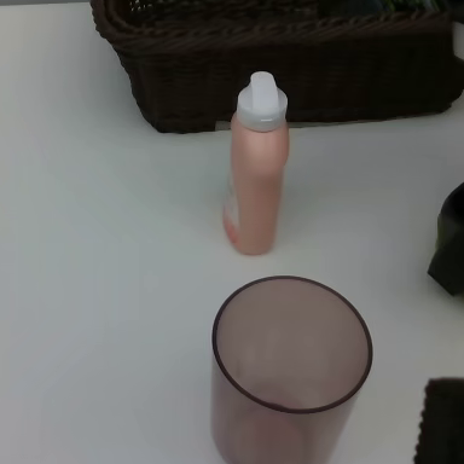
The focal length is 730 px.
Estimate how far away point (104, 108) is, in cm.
56.4
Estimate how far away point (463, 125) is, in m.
0.554
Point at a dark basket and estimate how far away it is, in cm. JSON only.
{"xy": [197, 11], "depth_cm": 62.4}
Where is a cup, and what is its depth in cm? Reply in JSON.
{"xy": [291, 343], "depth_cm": 36.9}
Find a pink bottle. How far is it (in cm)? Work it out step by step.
Position in the image: (259, 127)
Edge pixels: (231, 161), (284, 166)
Apparent size = sqrt((284 - 231)**2 + (166 - 161)**2) = 53 px
Real size ~ 3.1 cm
Distance from the camera = focal length * real size / apparent size = 730 * 3.1 / 53 = 42.7 cm
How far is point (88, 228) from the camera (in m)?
0.485
